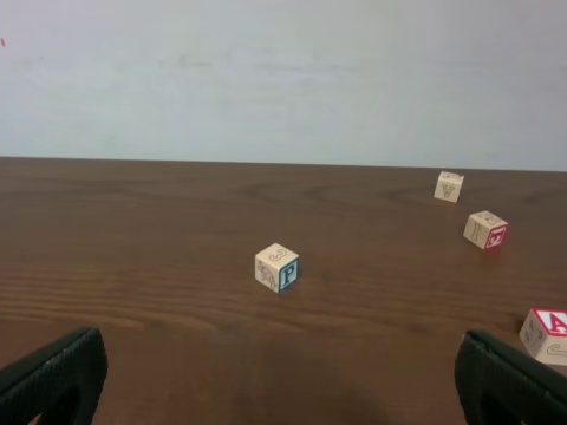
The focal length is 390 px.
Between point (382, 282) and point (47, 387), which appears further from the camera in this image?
point (382, 282)

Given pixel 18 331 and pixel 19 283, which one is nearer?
pixel 18 331

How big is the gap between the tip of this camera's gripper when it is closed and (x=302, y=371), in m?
0.212

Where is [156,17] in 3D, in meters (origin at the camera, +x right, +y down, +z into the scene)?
(-0.182, -0.280, 0.543)

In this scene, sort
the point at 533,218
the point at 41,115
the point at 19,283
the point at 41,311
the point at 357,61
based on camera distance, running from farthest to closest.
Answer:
the point at 41,115, the point at 357,61, the point at 533,218, the point at 19,283, the point at 41,311

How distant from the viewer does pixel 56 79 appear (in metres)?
0.589

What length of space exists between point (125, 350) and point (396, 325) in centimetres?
22.4

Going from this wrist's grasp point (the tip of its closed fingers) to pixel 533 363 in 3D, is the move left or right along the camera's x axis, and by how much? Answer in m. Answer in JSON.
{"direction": "right", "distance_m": 0.051}

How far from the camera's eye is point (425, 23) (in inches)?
21.37

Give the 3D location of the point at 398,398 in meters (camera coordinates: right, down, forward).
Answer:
(0.082, 0.132, 0.272)

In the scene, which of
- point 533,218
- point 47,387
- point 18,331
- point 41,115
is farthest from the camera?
point 41,115

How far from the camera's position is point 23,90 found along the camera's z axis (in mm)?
598

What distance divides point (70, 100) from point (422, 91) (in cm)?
55.3

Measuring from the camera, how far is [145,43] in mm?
560

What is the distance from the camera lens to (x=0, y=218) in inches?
18.21

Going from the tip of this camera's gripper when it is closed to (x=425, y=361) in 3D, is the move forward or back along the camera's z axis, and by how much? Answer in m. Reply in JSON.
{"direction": "forward", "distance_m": 0.204}

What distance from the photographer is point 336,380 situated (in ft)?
0.925

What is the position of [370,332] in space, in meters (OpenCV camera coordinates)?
(0.073, 0.101, 0.324)

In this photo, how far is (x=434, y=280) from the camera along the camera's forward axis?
0.384 meters

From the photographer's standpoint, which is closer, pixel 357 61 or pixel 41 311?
pixel 41 311

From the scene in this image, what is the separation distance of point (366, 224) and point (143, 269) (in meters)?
0.261

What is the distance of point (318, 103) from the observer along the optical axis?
0.600 meters

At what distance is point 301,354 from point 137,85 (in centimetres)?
48.6

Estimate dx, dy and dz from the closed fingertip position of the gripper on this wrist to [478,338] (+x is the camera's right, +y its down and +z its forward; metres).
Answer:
(0.047, -0.005, -0.007)

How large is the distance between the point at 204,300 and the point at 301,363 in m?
0.108

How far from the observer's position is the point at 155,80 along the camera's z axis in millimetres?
586

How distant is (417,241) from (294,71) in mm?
311
